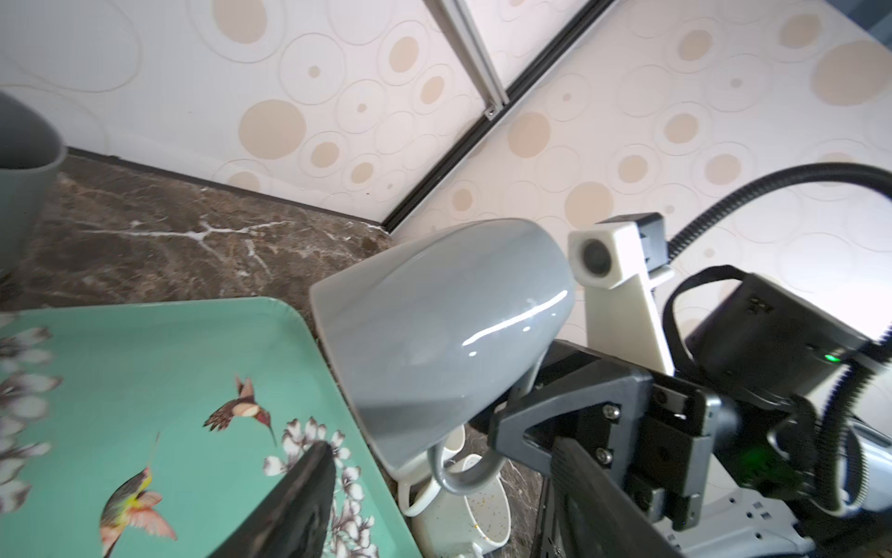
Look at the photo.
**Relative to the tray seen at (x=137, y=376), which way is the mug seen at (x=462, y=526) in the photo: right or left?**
Right.

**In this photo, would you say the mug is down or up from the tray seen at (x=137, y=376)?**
Down.

